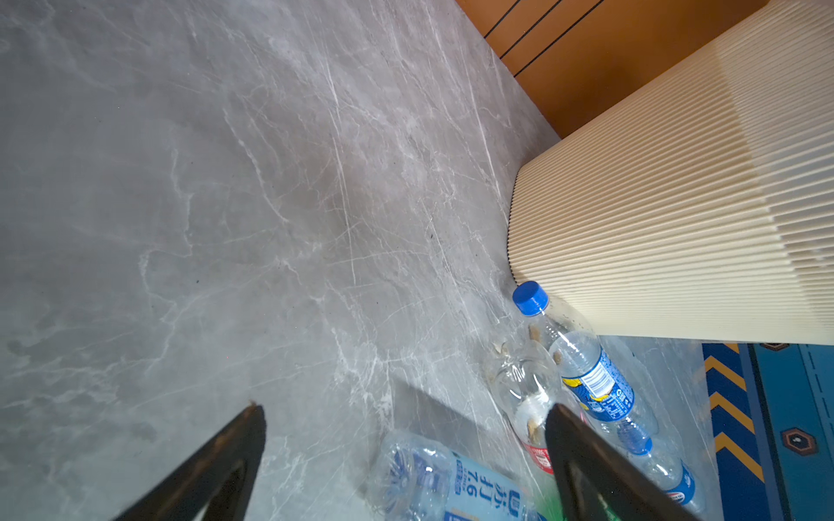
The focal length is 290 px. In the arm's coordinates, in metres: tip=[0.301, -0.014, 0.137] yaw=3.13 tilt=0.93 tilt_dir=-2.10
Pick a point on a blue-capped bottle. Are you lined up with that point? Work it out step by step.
Blue-capped bottle: at (595, 380)
Where the gripper would land if it went straight down: (296, 389)
Gap right in the picture ≈ 0.285 m
Gap up in the picture ≈ -0.005 m (as if seen from straight overhead; perspective puts the point's pixel above the landing spot)
Picture right, in the arm's axes = (cos(yaw), sin(yaw)) = (cos(3.13), sin(3.13)) = (-1.000, 0.012)
Picture up, in the arm's axes = (-sin(yaw), cos(yaw)) = (-0.012, -1.000)
Move = gap right · picture right + gap up · picture up = 0.285 · (-1.000, 0.012) + (-0.005) · (-0.012, -1.000) = (-0.285, 0.008) m
Goal = tip + move = (0.301, -0.014) + (-0.285, 0.008) = (0.016, -0.006) m
Length of the move = √((-0.285)² + 0.008²) = 0.285 m
Lined up (within 0.02 m)? 0.285 ≥ 0.02, so no
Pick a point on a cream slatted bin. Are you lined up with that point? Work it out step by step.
Cream slatted bin: at (673, 214)
Where the gripper would land if it went straight down: (296, 389)
Gap right in the picture ≈ 0.226 m
Gap up in the picture ≈ 0.116 m
Picture right, in the arm's axes = (cos(yaw), sin(yaw)) = (cos(3.13), sin(3.13)) = (-1.000, 0.012)
Picture up, in the arm's axes = (-sin(yaw), cos(yaw)) = (-0.012, -1.000)
Move = gap right · picture right + gap up · picture up = 0.226 · (-1.000, 0.012) + 0.116 · (-0.012, -1.000) = (-0.227, -0.113) m
Goal = tip + move = (0.301, -0.014) + (-0.227, -0.113) = (0.074, -0.127) m
Length of the move = √((-0.227)² + (-0.113)²) = 0.254 m
Lined up (within 0.02 m)? 0.254 ≥ 0.02, so no
